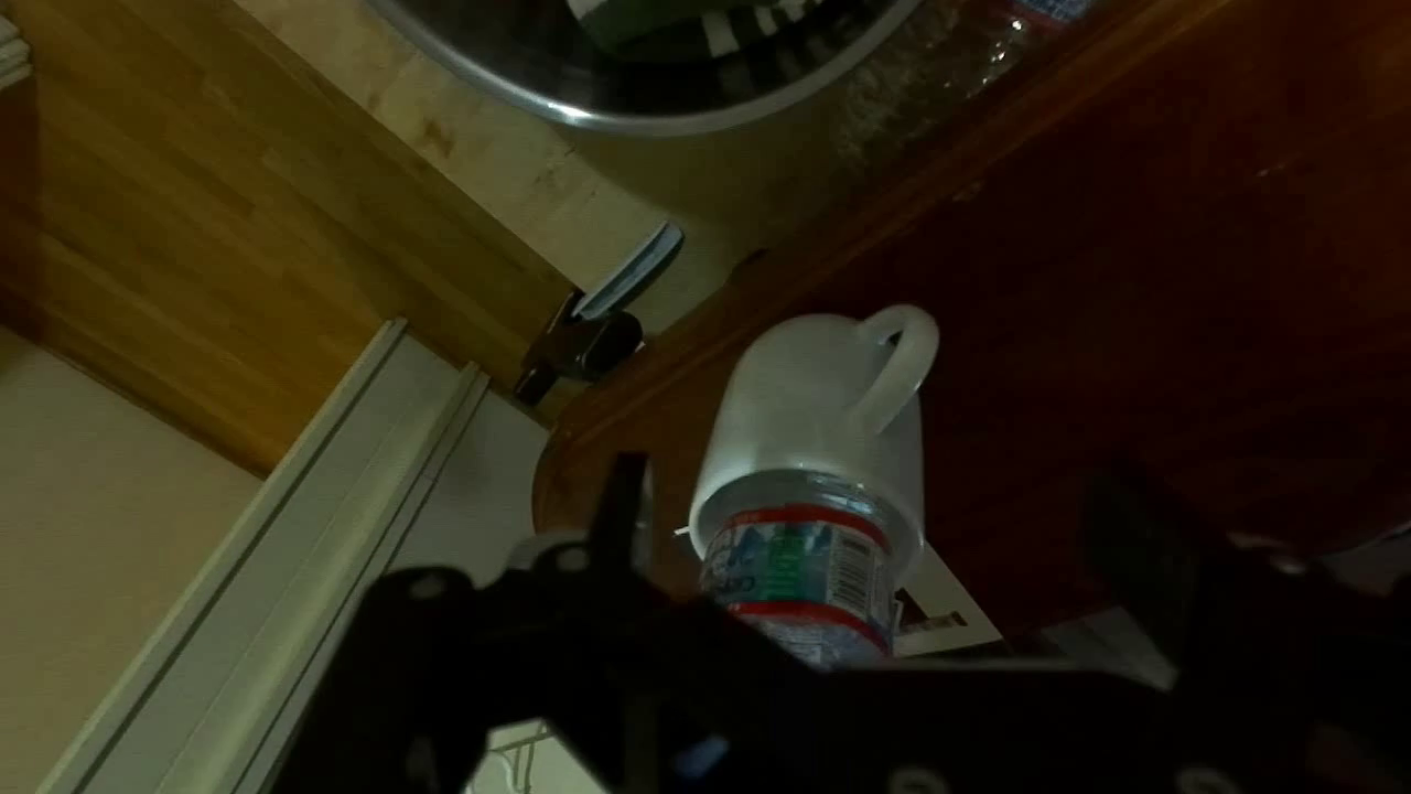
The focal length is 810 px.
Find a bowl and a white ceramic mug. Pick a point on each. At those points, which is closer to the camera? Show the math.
Bowl: at (516, 47), depth ≈ 32.6 cm
White ceramic mug: at (820, 411), depth ≈ 27.6 cm
Comparison: 27.6 < 32.6
Closer to the camera: white ceramic mug
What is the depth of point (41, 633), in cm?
189.9
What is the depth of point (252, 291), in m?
1.915
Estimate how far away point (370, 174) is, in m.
1.621
